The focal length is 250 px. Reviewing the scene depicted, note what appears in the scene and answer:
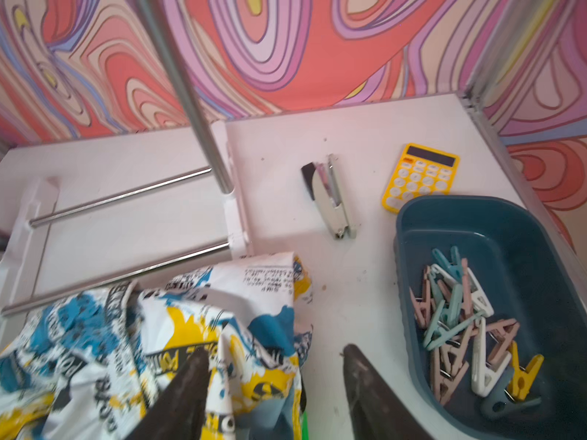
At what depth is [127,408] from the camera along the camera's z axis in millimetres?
201

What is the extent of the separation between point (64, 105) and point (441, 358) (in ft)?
2.883

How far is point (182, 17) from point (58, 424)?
1.908ft

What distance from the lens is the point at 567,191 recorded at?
1.352 feet

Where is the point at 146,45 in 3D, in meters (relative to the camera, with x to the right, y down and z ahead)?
(-0.301, -0.333, 0.479)

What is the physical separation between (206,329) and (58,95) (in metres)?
0.685

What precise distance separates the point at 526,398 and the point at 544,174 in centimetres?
34.1

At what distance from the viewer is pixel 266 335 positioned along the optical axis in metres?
0.215

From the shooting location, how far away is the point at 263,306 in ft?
0.732

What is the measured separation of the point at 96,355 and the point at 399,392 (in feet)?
1.077

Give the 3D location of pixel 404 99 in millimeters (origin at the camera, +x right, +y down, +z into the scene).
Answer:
(258, -264, 603)

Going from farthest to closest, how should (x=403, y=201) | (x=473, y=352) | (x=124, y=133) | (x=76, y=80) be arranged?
(x=124, y=133) → (x=76, y=80) → (x=403, y=201) → (x=473, y=352)

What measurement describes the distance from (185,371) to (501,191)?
52.5cm

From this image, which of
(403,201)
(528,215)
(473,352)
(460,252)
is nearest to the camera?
(473,352)

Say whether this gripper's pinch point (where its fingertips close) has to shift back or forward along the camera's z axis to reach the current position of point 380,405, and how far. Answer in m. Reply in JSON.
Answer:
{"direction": "back", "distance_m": 0.025}

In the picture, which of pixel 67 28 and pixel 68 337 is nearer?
pixel 68 337

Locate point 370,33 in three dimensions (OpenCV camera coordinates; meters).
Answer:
(0.148, -0.337, 0.493)

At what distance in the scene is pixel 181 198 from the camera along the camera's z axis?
0.476 meters

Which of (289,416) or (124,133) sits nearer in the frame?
(289,416)

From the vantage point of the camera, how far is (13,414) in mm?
217

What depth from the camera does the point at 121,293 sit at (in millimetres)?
242

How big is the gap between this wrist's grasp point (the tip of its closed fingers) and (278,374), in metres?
0.123

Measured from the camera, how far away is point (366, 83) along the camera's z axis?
0.566m

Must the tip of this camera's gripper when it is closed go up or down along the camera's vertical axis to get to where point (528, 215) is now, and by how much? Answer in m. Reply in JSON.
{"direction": "up", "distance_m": 0.056}

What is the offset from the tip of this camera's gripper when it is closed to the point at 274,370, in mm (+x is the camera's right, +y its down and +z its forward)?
(-9, 63, 103)

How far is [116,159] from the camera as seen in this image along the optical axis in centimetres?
55.3

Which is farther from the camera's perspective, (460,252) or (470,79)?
(470,79)
